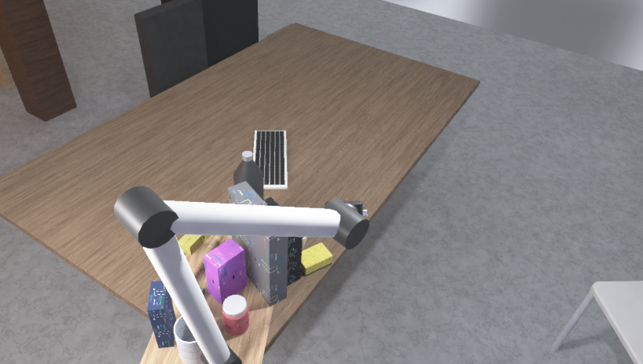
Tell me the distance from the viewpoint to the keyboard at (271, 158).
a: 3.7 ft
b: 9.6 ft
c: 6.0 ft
c: 6.0 ft
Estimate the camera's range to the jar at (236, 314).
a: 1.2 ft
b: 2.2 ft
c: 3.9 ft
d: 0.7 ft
c: 3.9 ft
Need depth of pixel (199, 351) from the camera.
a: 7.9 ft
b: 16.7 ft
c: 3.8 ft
c: 3.8 ft
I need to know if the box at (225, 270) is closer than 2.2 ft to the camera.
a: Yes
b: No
b: No
